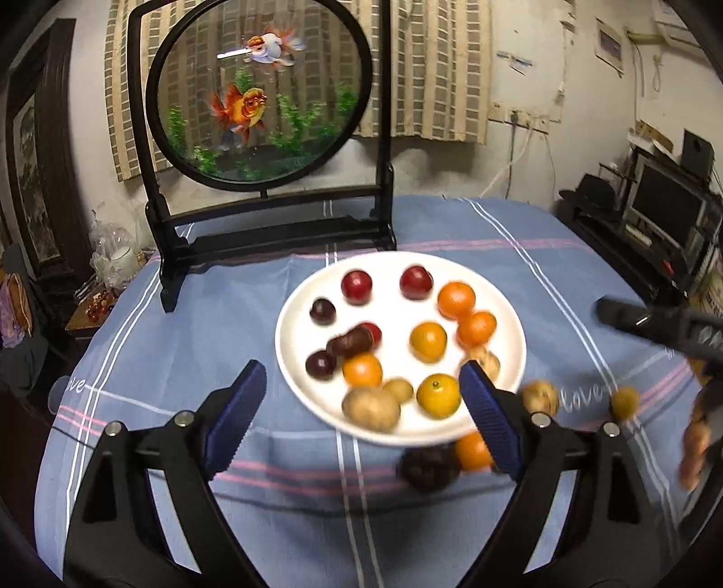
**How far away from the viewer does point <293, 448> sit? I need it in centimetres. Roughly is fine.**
Approx. 20 centimetres.

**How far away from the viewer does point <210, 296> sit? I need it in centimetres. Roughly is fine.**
Approx. 35 centimetres.

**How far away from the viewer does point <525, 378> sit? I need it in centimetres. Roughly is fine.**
Approx. 24 centimetres.

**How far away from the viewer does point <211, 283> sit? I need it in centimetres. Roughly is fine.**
Approx. 37 centimetres.

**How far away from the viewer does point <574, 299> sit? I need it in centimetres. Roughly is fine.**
Approx. 32 centimetres.

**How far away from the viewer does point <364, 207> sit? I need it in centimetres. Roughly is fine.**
Approx. 55 centimetres.

